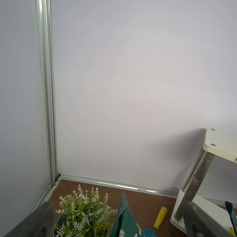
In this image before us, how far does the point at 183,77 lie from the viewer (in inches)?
18.01

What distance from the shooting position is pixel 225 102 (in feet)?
1.55

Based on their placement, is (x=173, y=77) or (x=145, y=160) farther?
(x=145, y=160)

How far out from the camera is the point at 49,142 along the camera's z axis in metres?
0.55

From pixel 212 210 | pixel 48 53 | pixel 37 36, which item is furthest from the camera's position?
pixel 212 210

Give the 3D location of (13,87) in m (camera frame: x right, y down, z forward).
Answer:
(-0.277, -0.076, 0.351)

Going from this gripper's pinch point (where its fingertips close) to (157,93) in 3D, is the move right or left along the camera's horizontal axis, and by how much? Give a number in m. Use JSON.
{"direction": "right", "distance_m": 0.140}

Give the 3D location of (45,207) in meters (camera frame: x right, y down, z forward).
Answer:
(-0.044, 0.051, 0.078)

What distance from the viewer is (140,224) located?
0.47m

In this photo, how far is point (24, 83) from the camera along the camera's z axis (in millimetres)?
385

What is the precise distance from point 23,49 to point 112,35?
0.26 meters

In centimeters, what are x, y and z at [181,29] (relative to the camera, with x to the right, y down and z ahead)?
(18.9, -25.0, 41.6)

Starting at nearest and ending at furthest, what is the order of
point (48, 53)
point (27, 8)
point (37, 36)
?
point (27, 8)
point (37, 36)
point (48, 53)

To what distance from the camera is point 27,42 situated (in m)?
0.38

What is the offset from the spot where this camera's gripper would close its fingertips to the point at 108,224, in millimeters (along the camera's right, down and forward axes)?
(-23, 178, 206)

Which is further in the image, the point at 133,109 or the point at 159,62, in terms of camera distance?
the point at 133,109

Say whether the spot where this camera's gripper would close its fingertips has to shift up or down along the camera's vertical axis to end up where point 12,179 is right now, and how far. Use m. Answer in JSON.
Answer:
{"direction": "down", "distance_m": 0.115}

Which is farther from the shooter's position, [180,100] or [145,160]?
[145,160]

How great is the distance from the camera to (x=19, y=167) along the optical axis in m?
0.41

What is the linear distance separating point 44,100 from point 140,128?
377 millimetres

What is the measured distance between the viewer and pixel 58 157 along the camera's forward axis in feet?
1.98

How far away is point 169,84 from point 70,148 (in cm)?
47.1

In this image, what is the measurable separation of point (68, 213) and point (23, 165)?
239 millimetres

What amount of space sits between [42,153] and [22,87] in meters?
0.27

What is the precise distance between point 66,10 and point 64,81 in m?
0.20

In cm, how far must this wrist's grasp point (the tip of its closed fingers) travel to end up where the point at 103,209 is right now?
25.3

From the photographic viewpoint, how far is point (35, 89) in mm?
441
